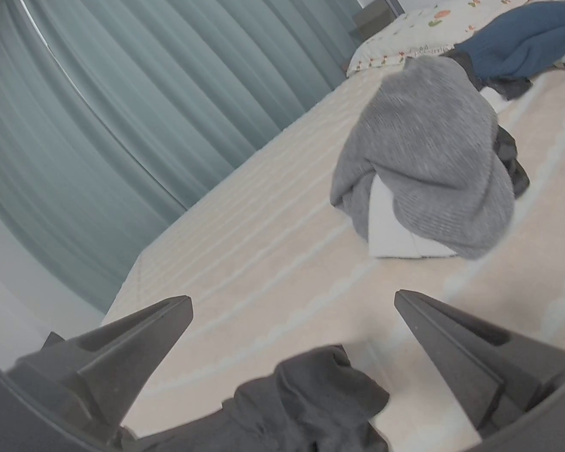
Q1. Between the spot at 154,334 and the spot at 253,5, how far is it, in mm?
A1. 1465mm.

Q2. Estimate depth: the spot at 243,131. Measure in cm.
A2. 121.3cm.

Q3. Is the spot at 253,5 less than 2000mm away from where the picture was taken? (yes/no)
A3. Yes.

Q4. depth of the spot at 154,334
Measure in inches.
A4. 2.8in.

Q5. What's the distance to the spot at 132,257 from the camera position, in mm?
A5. 1541mm.

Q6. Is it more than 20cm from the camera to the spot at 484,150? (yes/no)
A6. No.

